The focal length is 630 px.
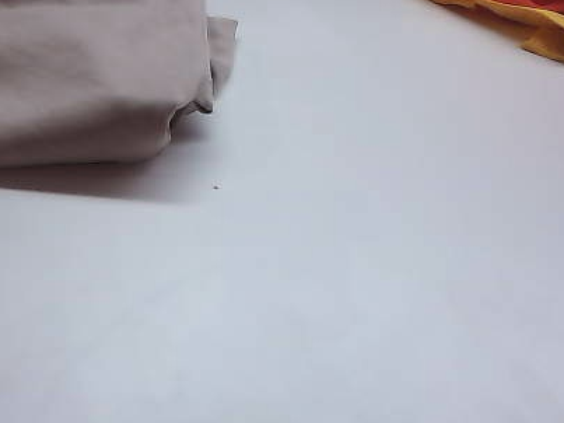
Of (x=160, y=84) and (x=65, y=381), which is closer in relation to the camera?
(x=65, y=381)

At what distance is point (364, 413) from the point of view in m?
0.242

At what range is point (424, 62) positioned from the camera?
49.6 centimetres

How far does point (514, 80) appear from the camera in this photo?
493 millimetres

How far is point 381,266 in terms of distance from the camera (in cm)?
30.6

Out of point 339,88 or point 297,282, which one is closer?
point 297,282

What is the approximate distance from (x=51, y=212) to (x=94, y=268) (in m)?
0.045

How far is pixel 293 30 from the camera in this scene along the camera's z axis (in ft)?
1.672

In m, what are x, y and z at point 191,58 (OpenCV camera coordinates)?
(-0.053, -0.089, 0.367)

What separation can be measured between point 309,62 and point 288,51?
2.2cm

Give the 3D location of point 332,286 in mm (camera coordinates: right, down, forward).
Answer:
(23, 34, 291)

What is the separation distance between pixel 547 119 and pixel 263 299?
0.902 ft

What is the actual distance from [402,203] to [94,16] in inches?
8.93

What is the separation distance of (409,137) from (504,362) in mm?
170

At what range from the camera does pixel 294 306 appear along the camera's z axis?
10.97 inches

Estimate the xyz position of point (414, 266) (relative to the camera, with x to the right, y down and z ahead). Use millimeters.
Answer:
(64, 26, 309)

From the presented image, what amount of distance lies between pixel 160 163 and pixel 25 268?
0.327 ft

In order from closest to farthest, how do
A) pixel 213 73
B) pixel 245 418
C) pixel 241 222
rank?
pixel 245 418 < pixel 241 222 < pixel 213 73

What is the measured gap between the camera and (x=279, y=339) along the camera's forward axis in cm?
26.3

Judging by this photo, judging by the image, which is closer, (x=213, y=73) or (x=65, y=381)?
(x=65, y=381)

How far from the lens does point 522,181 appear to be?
38.3cm

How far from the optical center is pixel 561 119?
1.480ft

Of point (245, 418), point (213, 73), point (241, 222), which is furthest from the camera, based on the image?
point (213, 73)
